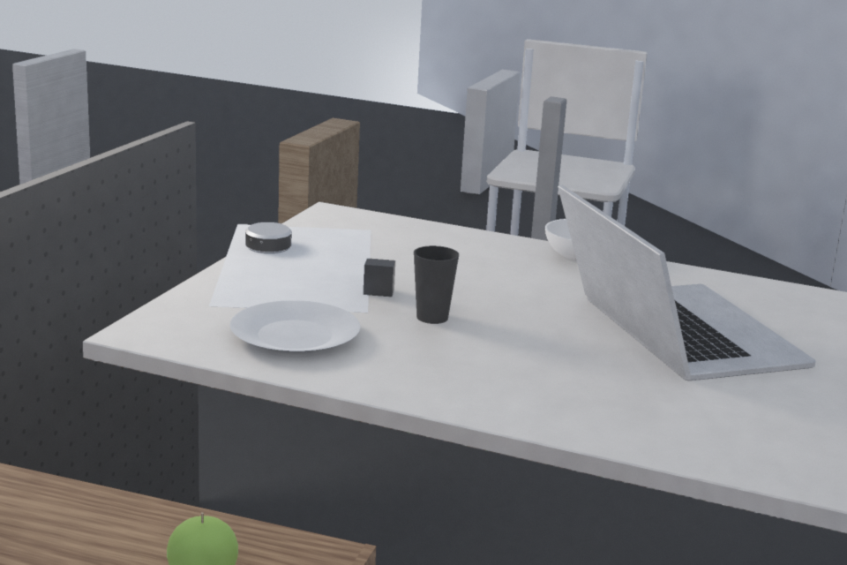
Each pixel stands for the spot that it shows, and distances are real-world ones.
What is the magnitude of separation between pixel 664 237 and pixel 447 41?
237.9 cm

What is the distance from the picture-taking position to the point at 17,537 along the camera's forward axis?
1.23 m

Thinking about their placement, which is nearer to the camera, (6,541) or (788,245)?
(6,541)

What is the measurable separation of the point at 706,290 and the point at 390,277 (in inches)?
21.98

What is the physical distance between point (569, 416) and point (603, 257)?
351mm

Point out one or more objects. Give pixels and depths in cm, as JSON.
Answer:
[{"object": "can", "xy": [268, 237], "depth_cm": 226.8}, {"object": "block", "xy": [378, 277], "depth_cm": 210.3}]

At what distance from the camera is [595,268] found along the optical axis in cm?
204.7

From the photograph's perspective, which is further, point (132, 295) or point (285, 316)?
point (132, 295)

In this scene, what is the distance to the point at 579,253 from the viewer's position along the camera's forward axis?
209.8 centimetres

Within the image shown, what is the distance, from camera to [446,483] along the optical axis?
3.14m

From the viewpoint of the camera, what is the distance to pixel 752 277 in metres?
2.31

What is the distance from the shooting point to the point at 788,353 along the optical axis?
76.81 inches

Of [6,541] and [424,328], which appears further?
[424,328]

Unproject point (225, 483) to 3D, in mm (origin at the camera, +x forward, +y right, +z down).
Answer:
(3081, -487, 493)

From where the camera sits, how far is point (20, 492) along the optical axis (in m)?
1.31

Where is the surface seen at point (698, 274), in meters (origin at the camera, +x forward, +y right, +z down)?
(2.304, 0.505, -0.014)

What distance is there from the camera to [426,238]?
7.915ft

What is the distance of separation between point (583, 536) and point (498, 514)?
0.692 ft
